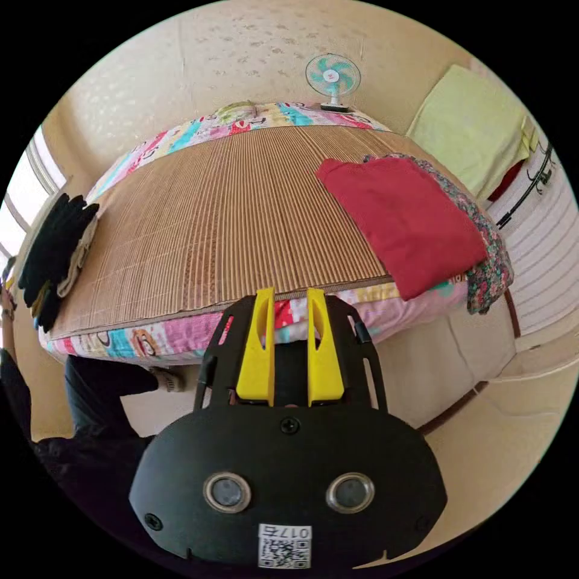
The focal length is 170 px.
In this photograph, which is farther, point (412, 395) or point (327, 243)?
point (412, 395)

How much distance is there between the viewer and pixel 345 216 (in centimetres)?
31.1

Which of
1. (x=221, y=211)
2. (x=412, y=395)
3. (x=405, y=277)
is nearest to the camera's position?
(x=405, y=277)

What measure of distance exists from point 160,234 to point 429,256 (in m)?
0.544

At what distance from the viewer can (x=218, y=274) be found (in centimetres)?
27.5

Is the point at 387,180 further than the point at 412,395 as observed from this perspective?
No

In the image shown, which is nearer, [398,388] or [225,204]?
[225,204]

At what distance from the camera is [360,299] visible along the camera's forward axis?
0.249 meters

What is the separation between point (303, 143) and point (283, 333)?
617 mm

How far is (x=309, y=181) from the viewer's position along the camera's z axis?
358 millimetres

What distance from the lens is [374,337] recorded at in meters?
0.281

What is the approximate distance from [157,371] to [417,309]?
103.5 centimetres

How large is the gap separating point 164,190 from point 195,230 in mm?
291

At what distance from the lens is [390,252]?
237mm

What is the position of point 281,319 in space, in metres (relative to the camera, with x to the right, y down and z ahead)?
(-0.011, 0.038, 0.249)

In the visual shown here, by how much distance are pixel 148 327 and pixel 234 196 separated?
338mm

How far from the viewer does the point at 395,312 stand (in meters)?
0.255

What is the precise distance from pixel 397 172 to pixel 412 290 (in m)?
0.258

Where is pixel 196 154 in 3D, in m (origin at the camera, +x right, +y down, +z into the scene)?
(-0.367, -0.554, 0.473)

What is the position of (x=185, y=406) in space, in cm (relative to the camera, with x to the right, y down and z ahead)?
(-57.2, 61.8, 70.5)

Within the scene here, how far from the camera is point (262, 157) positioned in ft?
1.374

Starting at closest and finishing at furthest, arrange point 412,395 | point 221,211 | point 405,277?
1. point 405,277
2. point 221,211
3. point 412,395

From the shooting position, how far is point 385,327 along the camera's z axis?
0.876ft
